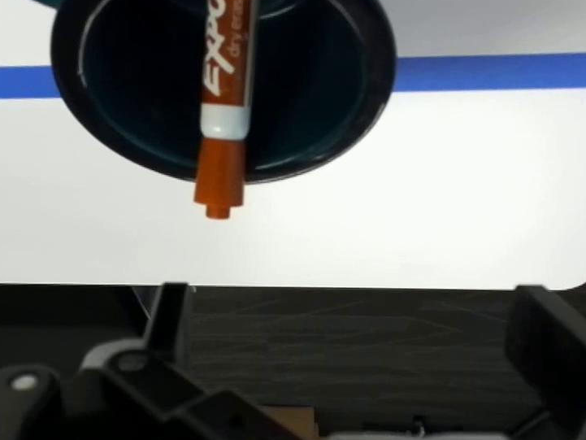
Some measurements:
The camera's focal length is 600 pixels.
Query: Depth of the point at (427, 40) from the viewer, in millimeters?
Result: 286 mm
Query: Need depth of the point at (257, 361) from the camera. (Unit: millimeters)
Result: 3236 mm
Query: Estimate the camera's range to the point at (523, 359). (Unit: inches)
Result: 6.1 in
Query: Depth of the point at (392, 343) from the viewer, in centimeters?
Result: 293.6 cm
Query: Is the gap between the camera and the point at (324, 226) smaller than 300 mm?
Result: Nope
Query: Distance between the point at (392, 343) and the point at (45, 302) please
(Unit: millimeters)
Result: 2246 mm
